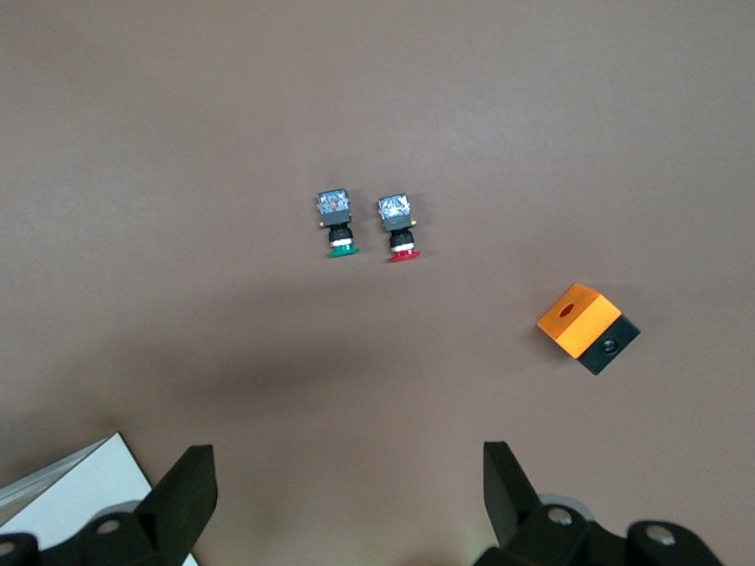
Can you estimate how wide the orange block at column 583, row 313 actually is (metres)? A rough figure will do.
About 0.07 m across.
